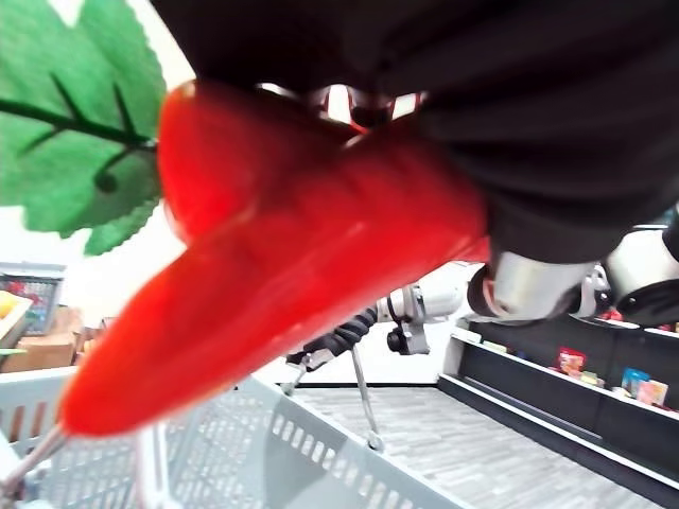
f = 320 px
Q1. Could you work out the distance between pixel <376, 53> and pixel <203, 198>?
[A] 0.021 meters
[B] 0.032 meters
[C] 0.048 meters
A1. [C] 0.048 meters

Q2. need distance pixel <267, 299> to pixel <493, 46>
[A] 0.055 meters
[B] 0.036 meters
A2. [A] 0.055 meters

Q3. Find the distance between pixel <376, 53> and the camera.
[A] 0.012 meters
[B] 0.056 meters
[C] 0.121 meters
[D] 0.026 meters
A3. [B] 0.056 meters

